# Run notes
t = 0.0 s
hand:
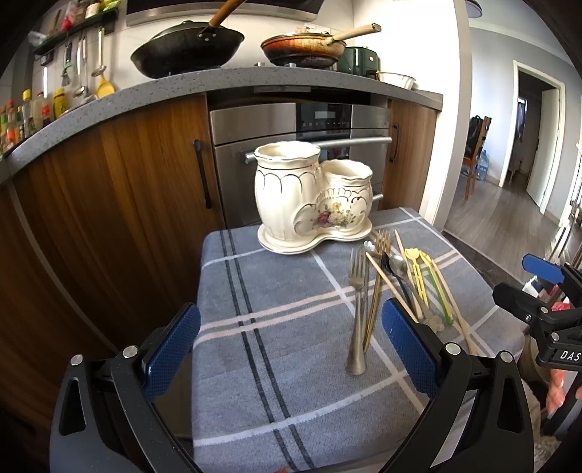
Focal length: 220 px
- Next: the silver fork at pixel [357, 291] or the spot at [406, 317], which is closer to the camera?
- The spot at [406, 317], by the look of it.
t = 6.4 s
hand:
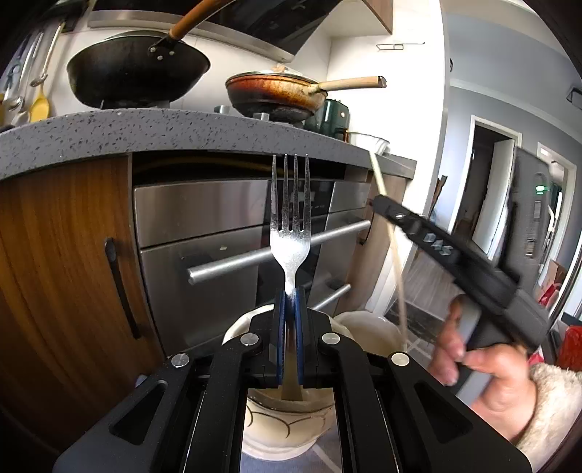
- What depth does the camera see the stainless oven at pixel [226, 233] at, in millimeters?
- The depth is 316mm.
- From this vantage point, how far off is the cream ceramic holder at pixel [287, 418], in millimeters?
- Close to 96mm.
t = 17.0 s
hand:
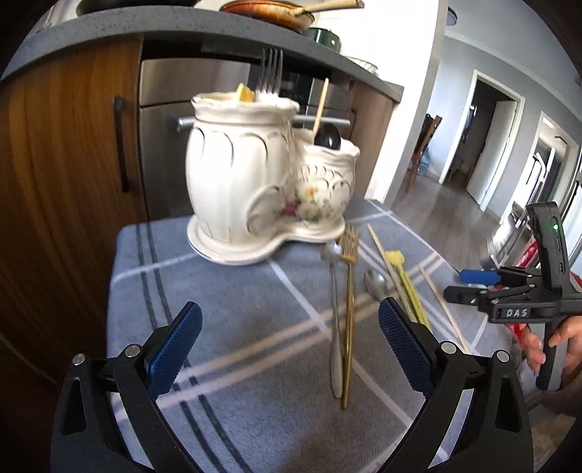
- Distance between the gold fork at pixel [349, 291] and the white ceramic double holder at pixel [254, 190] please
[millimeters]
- ~134mm
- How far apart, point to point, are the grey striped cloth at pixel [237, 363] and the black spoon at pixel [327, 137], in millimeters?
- approx 235mm
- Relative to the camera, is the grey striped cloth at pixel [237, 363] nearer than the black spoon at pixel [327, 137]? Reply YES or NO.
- YES
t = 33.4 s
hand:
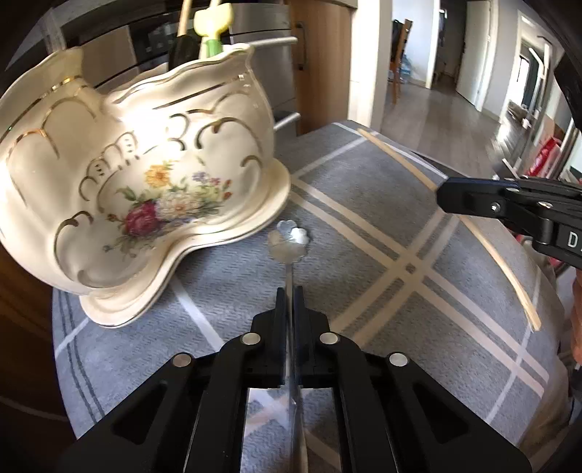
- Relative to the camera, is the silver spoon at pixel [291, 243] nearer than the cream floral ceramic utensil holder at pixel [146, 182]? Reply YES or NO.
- NO
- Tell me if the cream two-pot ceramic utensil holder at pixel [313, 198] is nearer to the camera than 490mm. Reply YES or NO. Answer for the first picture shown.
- YES
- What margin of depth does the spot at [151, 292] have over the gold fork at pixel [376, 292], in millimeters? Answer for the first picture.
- Around 202mm, I think.
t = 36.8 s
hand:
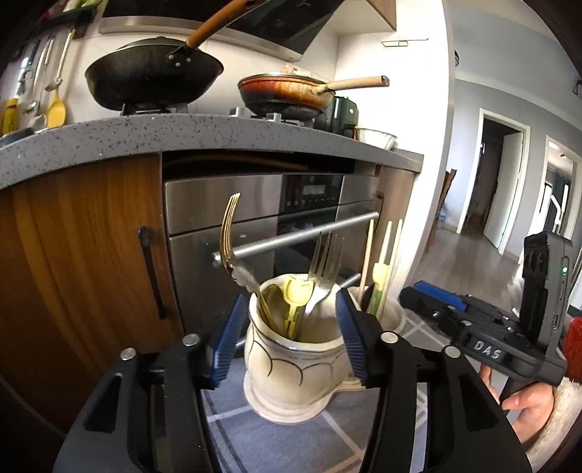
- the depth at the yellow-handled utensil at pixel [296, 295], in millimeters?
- The yellow-handled utensil at pixel [296, 295] sits about 187mm away.
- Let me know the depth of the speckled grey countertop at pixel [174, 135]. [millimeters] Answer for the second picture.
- 183mm from the camera.
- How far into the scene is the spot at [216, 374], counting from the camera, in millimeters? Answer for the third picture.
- 131mm from the camera.
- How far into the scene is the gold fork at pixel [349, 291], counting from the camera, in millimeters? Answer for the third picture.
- Close to 214mm.
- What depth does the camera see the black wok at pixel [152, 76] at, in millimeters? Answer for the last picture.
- 270mm.
